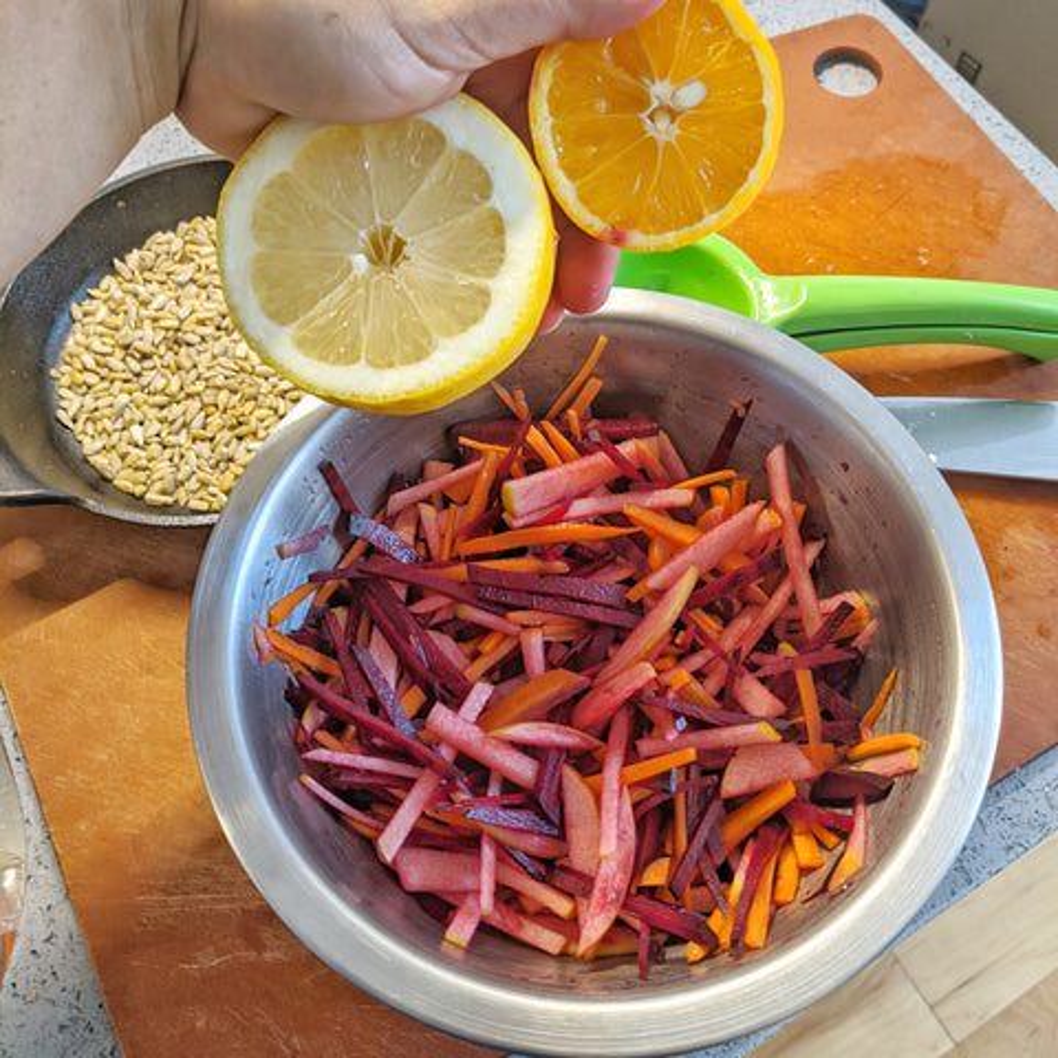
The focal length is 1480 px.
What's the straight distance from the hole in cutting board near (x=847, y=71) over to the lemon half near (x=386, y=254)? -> My estimate is 245 mm.
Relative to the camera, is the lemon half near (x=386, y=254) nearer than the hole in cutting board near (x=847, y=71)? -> Yes
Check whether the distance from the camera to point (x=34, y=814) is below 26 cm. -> No
